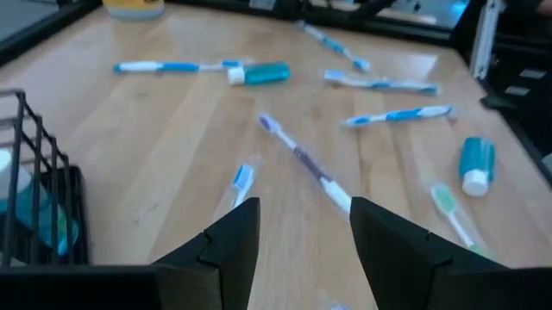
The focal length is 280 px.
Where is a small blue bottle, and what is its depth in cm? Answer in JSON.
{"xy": [260, 73], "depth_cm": 40.8}
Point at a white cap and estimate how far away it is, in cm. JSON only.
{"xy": [476, 177], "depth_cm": 30.2}
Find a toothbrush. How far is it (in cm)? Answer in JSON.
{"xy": [360, 65], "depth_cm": 47.2}
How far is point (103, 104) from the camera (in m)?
0.350
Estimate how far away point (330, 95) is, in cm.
41.5
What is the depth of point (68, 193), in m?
0.221
